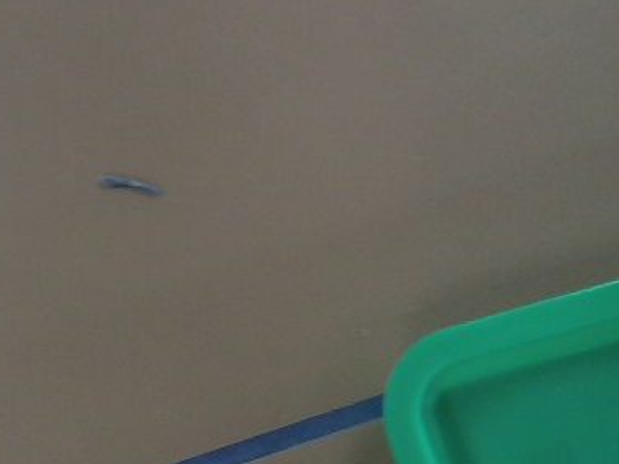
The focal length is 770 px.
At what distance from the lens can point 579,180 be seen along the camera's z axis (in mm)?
375

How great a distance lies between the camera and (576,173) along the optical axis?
14.78 inches

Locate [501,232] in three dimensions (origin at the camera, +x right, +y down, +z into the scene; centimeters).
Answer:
(8.8, 0.0, 36.8)

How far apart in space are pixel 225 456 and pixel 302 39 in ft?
0.669

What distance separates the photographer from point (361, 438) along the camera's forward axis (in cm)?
34.7

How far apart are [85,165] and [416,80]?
16.5cm

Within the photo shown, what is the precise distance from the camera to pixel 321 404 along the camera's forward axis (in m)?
0.350

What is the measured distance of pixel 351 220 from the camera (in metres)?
0.368

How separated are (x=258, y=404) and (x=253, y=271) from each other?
0.202 feet

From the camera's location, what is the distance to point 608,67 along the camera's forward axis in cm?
38.7

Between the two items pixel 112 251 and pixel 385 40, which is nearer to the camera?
pixel 112 251

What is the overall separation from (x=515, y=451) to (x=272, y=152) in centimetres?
17.4

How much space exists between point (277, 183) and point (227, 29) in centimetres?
8.4

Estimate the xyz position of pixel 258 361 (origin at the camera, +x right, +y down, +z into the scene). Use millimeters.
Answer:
(-23, 60, 353)

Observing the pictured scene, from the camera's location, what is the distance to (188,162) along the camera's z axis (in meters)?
0.373

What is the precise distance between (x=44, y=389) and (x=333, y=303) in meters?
0.141

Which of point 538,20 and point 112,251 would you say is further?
point 538,20

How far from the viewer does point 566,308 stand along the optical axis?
32.8cm

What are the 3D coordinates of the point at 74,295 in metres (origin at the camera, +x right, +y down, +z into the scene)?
(-0.112, 0.030, 0.358)

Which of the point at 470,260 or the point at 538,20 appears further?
the point at 538,20

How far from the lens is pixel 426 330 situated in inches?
14.10
